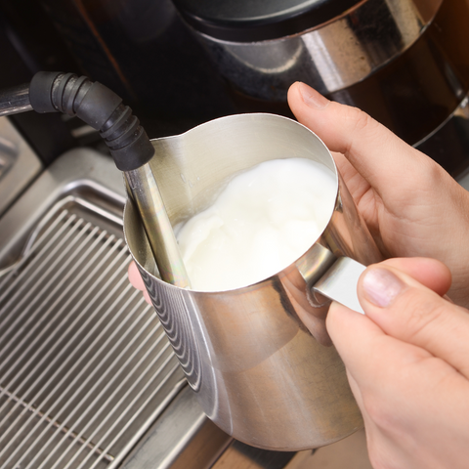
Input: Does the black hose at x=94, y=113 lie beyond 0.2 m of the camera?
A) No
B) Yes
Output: B)
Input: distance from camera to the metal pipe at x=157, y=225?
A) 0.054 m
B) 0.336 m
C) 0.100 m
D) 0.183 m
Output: B)
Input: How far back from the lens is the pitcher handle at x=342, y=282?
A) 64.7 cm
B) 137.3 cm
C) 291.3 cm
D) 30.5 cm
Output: D)
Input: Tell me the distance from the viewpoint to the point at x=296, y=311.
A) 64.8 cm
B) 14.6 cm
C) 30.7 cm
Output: C)
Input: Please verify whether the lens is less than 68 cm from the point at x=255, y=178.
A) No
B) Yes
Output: B)
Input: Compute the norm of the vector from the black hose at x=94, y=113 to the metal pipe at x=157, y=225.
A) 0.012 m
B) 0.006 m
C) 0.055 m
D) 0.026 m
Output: C)
